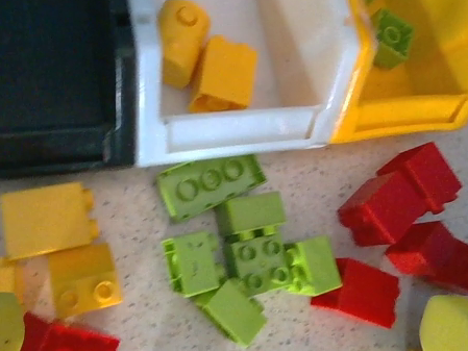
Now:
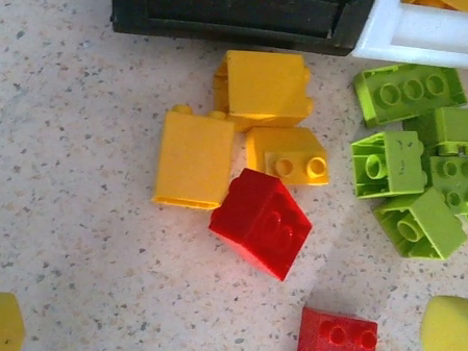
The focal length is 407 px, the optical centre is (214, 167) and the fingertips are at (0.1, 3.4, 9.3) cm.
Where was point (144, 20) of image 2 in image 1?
out of view
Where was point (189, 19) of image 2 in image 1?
out of view
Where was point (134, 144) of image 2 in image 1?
out of view
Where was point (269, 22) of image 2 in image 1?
[40, 156]
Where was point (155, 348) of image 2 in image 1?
out of view
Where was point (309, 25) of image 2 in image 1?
[82, 152]
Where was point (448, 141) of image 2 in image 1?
[240, 230]
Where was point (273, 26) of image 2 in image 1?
[45, 160]
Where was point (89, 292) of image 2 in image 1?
out of view
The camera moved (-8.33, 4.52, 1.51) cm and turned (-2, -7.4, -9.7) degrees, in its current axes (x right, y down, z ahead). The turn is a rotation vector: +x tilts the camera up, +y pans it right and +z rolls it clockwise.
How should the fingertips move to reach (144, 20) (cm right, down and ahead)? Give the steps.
Match in image 1: out of view, so can't triangulate
Depth ≈ 18.1 cm
Right of the camera = (x - centre x) × depth / focal length = (144 - 214) × 18.1 / 407 = -3.1 cm
Down from the camera = (y - centre y) × depth / focal length = (20 - 167) × 18.1 / 407 = -6.5 cm
From the fingertips = (right, down, depth) - fingertips = (-3.1, -6.5, 18.1) - (0.1, 3.4, 9.3) = (-3.2, -9.9, 8.8) cm
Is that point where the fingertips would close? no
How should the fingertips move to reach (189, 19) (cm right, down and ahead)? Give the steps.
Match in image 1: out of view, so can't triangulate
Depth ≈ 18.5 cm
Right of the camera = (x - centre x) × depth / focal length = (189 - 214) × 18.5 / 407 = -1.1 cm
Down from the camera = (y - centre y) × depth / focal length = (19 - 167) × 18.5 / 407 = -6.7 cm
From the fingertips = (right, down, depth) - fingertips = (-1.1, -6.7, 18.5) - (0.1, 3.4, 9.3) = (-1.2, -10.1, 9.2) cm
Is that point where the fingertips would close? no
